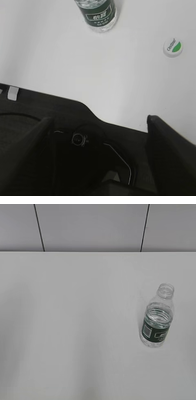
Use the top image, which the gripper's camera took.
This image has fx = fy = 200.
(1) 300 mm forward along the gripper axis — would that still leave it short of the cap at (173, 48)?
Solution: nope
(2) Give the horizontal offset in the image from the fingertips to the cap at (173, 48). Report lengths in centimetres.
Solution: right 12.1 cm
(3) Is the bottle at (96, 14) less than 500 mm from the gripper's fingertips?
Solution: yep
